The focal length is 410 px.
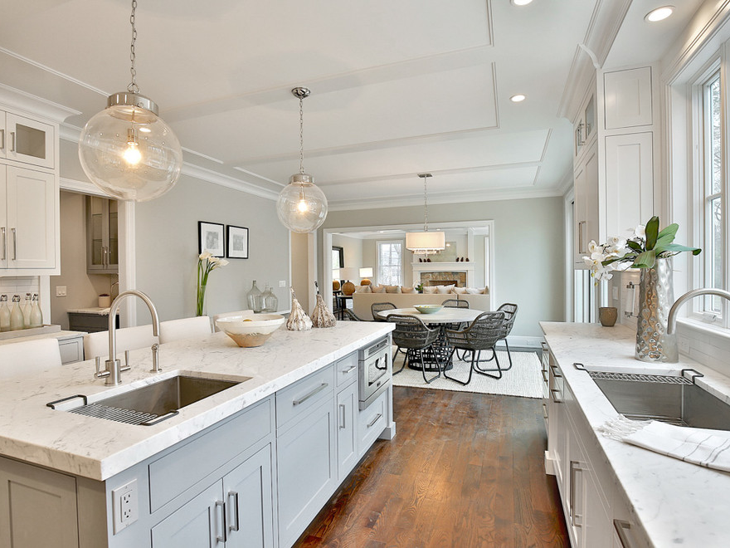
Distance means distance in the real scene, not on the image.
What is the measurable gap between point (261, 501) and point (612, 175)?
2520 mm

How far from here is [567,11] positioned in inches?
82.4

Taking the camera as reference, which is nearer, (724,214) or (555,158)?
(724,214)

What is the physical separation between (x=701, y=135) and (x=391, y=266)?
39.0 ft

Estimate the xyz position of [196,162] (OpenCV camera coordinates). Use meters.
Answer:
(-2.00, -1.32, 4.80)

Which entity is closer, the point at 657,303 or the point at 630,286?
the point at 657,303

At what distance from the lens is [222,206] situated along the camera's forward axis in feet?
18.2

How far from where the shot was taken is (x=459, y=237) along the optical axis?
1329 centimetres

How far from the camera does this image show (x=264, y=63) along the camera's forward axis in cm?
261

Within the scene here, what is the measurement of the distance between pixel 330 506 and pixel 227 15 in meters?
2.71

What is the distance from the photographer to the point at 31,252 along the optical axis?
3054 mm

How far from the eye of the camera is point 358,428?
2.58 meters

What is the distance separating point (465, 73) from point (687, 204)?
1550mm

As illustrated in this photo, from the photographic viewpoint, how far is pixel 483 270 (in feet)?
43.4

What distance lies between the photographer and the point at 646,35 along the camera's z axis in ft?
6.95

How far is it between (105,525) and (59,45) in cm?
264

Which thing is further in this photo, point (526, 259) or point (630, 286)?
point (526, 259)

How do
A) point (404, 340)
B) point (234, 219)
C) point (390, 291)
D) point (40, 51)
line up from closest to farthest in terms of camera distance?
point (40, 51)
point (404, 340)
point (234, 219)
point (390, 291)

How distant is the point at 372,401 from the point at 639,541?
2.09 m

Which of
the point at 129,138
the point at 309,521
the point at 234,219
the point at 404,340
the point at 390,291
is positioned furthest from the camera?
the point at 390,291

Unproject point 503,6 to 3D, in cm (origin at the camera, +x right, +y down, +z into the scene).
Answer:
(69, -134, 206)

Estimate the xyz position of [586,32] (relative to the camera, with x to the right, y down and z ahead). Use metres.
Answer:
(1.22, -1.33, 2.28)

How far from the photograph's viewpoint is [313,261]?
26.2 ft
